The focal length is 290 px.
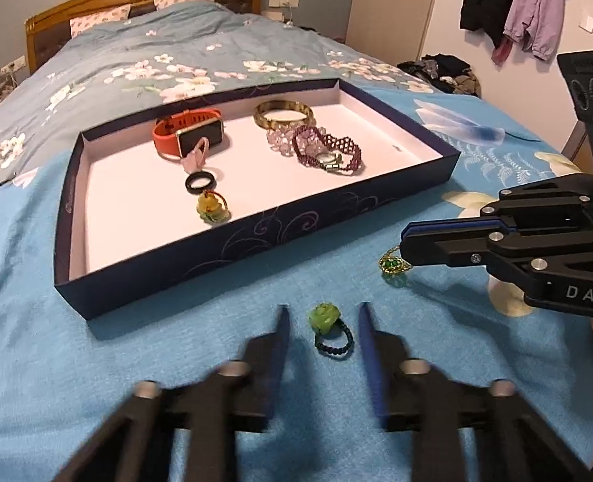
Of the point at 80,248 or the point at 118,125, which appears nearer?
the point at 80,248

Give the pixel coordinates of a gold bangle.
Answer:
[284, 114]

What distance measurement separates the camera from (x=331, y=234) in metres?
0.182

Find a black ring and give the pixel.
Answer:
(199,181)

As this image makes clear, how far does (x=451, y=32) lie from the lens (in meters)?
1.299

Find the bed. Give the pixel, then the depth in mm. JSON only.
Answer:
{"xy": [168, 61], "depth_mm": 672}

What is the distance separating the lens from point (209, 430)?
0.056 meters

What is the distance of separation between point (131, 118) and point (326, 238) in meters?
0.218

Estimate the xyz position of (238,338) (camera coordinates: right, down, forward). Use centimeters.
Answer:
(-2.8, 4.6, 13.2)

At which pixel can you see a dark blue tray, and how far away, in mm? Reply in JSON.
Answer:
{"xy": [244, 240], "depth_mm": 152}

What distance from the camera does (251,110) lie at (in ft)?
0.937

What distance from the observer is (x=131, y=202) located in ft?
0.620

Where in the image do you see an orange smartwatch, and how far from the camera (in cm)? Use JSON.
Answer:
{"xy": [188, 137], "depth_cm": 21.5}

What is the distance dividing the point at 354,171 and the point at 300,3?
96.87 inches

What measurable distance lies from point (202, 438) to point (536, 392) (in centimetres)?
17.3

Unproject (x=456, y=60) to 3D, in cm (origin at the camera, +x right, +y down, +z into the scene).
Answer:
(91.7, -107.4, 129.1)

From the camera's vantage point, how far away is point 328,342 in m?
0.134

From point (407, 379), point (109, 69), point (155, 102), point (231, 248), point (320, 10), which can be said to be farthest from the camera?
point (320, 10)

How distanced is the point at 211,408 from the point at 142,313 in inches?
3.68

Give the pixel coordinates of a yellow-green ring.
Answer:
(211,208)

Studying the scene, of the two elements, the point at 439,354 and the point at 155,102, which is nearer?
the point at 439,354

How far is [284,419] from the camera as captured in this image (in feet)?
0.353

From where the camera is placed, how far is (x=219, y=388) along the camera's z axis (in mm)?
71
